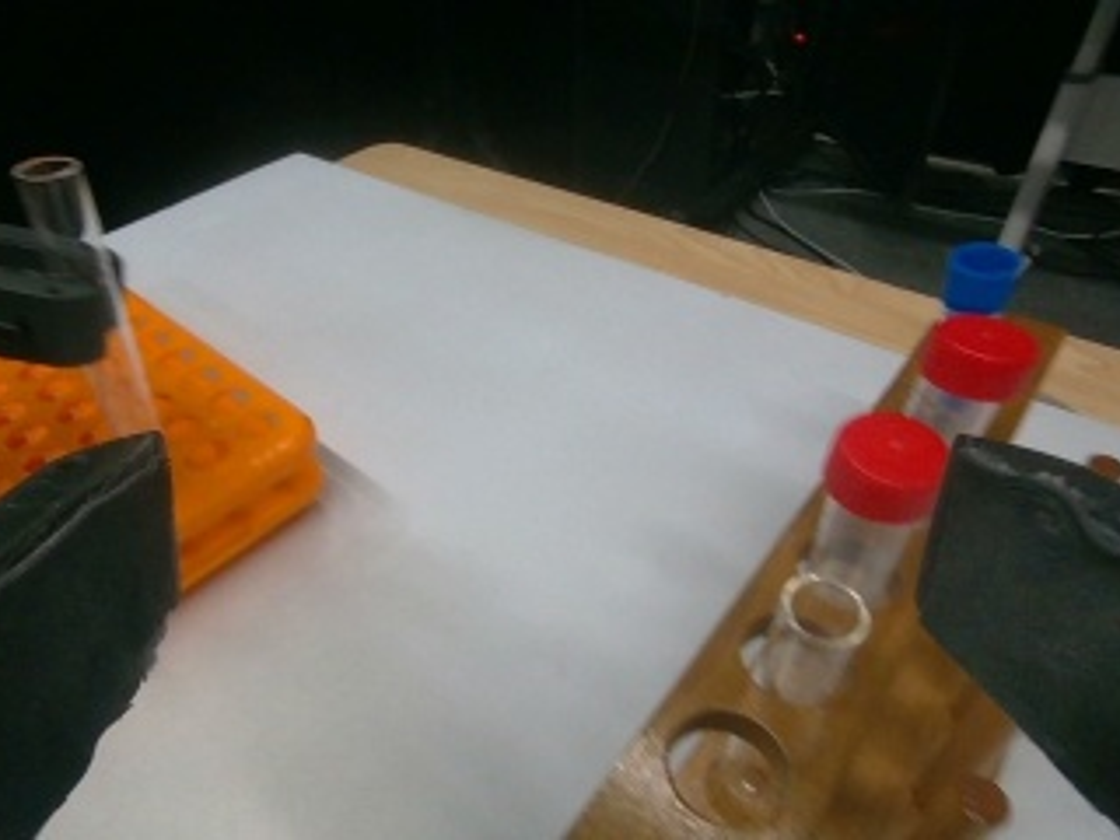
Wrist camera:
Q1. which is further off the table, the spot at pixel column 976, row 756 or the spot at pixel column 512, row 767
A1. The spot at pixel column 976, row 756.

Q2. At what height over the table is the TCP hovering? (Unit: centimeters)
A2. 15.6 cm.

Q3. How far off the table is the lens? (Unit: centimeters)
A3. 23.4 cm.

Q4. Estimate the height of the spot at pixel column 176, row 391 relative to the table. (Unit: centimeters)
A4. 4.8 cm.

